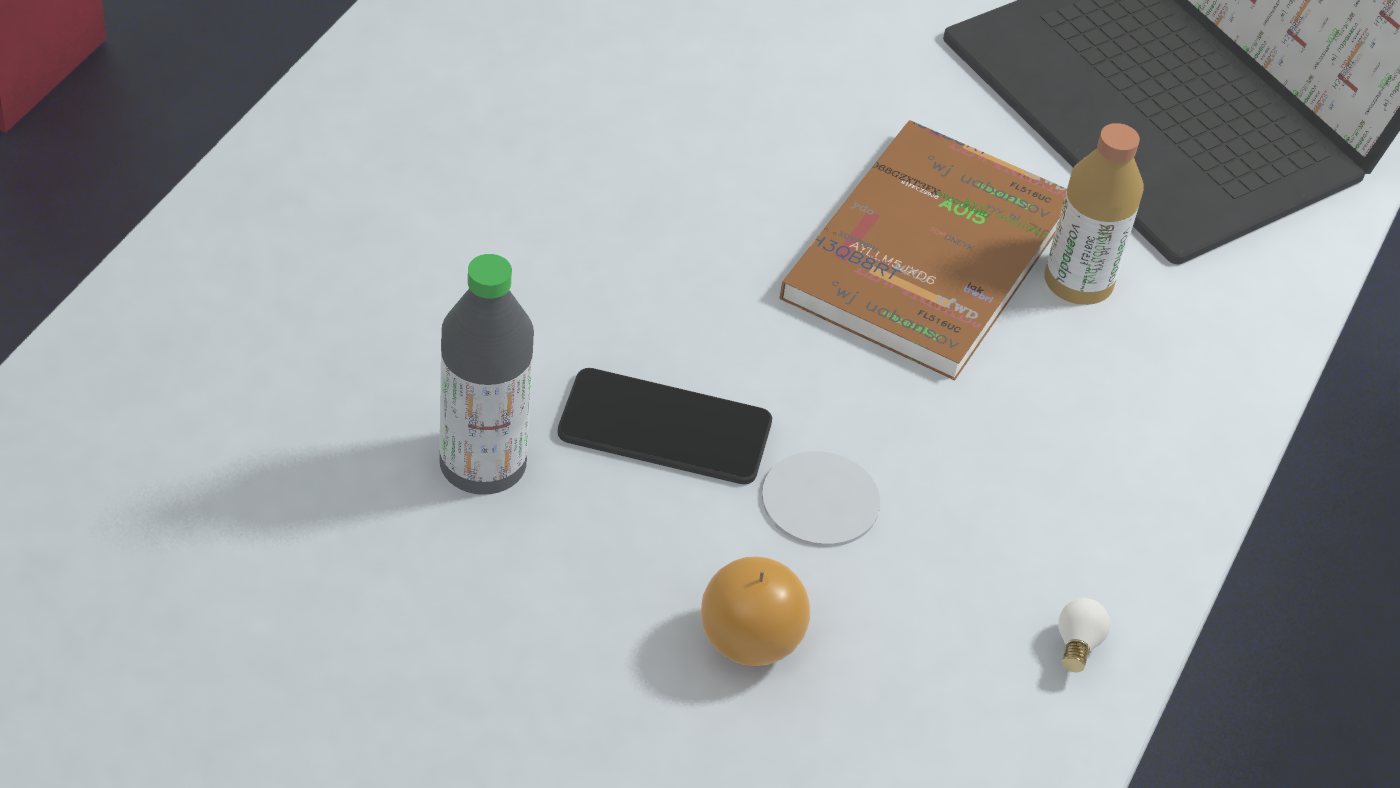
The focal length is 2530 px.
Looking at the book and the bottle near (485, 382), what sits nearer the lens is the bottle.
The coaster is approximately 9 centimetres in width.
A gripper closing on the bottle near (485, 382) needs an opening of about 6 centimetres.
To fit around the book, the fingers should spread 16 centimetres.
